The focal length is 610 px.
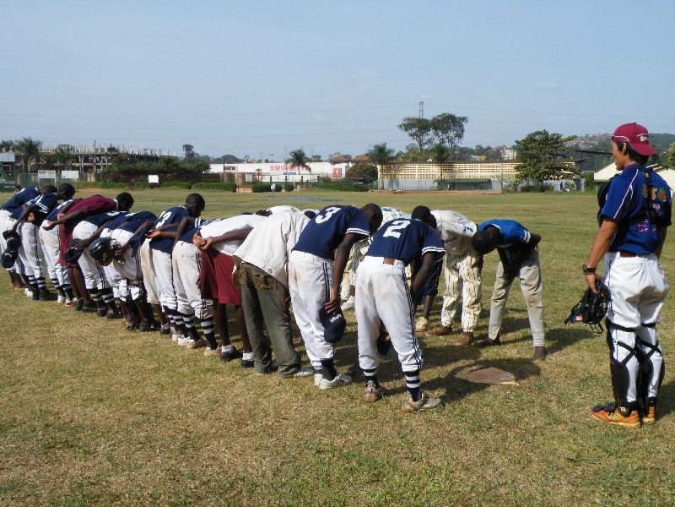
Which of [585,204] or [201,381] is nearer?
[201,381]

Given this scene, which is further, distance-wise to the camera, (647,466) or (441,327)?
(441,327)

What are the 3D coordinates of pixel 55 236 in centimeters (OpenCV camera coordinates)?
(-528, -32, 1144)

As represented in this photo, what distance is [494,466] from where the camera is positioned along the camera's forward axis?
16.0 ft

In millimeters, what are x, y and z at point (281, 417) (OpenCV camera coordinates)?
(-547, 1600, 5957)

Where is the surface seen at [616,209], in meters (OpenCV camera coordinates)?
(2.36, -0.37, 5.18)

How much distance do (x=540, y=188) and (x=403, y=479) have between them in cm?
7242

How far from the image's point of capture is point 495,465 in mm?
4891

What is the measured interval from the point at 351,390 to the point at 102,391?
2.78m

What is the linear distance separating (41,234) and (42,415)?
633 cm

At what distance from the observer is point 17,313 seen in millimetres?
10953

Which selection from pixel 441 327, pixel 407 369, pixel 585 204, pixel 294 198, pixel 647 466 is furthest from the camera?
pixel 294 198

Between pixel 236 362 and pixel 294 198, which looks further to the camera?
pixel 294 198

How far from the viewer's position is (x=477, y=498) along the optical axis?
440cm

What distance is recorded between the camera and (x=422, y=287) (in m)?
5.97

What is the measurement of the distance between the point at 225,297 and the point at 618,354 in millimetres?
4549

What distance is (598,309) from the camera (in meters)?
5.43

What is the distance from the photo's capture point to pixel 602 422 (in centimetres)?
564

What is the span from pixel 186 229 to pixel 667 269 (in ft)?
38.6

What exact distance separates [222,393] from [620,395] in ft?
13.1

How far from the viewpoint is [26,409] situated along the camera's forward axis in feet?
20.8

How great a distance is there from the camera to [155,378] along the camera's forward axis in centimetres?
727

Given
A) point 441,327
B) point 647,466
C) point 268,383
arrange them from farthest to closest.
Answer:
point 441,327, point 268,383, point 647,466
